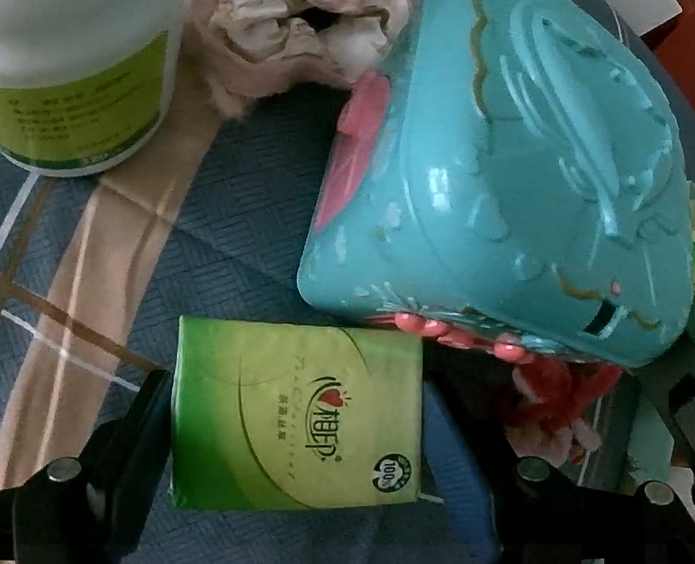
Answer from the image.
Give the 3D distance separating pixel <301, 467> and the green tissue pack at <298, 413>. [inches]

0.5 inches.

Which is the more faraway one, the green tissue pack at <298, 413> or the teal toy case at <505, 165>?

The green tissue pack.

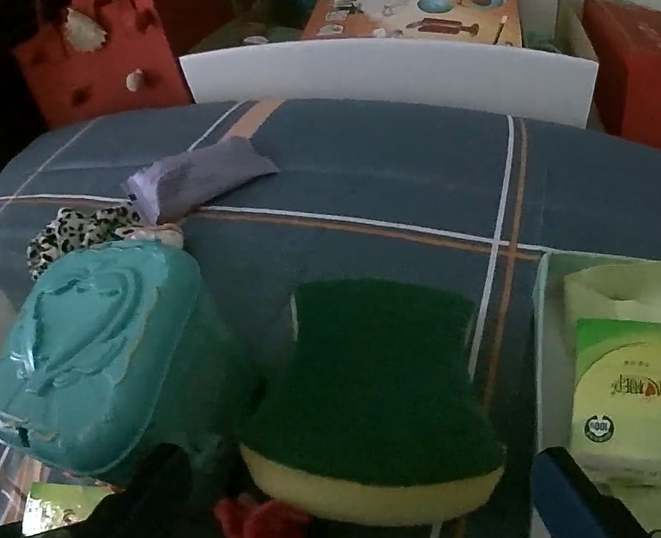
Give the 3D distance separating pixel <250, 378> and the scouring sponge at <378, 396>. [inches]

2.7 inches.

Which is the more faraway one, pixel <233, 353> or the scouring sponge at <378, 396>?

Pixel <233, 353>.

